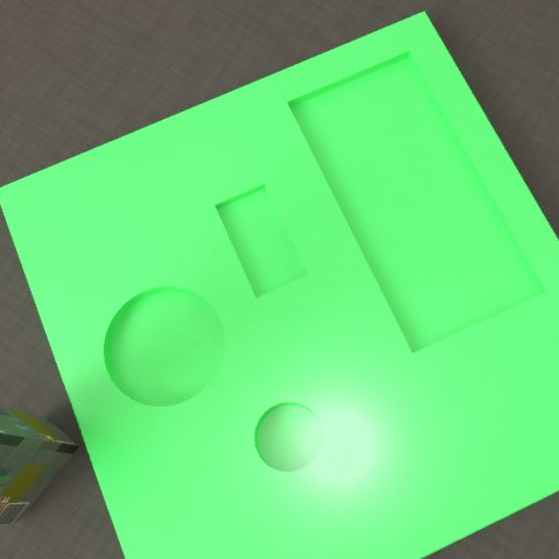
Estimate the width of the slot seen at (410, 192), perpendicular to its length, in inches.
2.1
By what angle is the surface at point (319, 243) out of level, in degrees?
0
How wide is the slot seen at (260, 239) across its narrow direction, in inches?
0.8
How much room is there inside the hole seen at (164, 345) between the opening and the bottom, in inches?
0.3
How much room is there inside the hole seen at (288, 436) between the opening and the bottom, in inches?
0.4
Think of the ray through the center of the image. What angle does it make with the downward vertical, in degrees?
17
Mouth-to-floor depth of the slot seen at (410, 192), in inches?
0.2
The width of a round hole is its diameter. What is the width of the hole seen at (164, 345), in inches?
1.7
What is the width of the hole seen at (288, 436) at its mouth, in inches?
0.9
